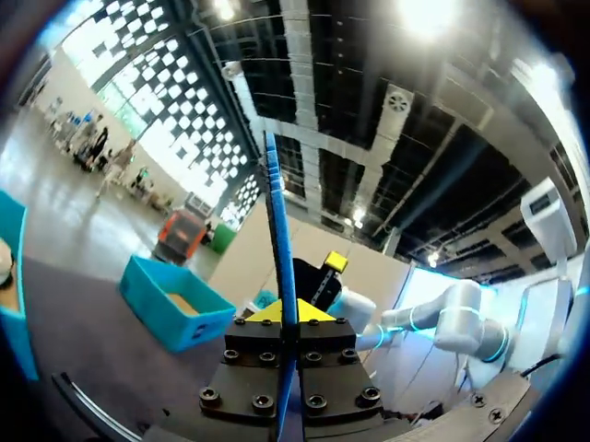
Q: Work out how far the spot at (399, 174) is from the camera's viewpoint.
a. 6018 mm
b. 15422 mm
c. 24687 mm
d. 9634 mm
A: a
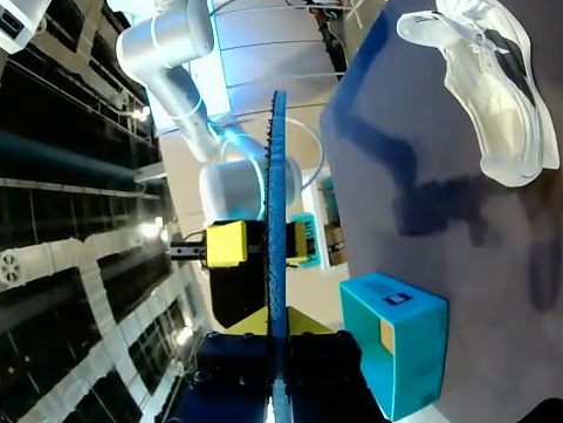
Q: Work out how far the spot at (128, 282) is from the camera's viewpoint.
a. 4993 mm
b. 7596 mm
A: a
